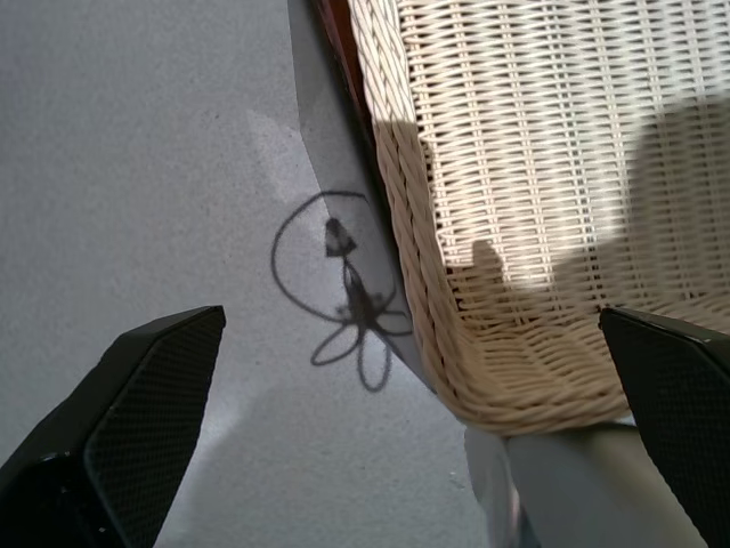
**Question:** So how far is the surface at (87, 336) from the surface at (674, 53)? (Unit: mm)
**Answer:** About 703 mm

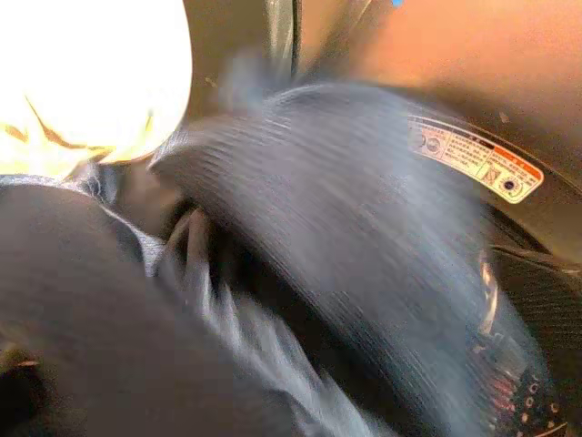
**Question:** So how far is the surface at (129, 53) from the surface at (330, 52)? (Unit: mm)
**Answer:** About 116 mm

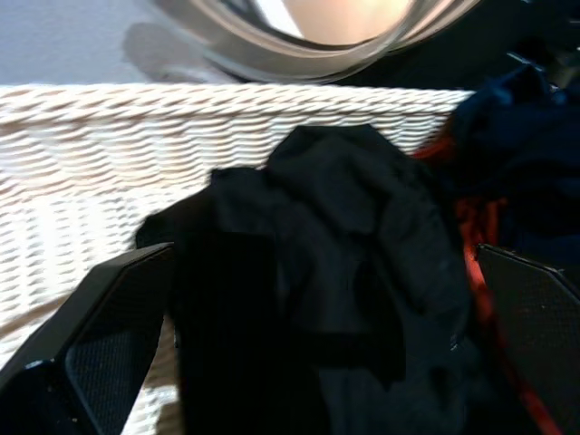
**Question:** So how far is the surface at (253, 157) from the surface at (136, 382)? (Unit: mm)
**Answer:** About 148 mm

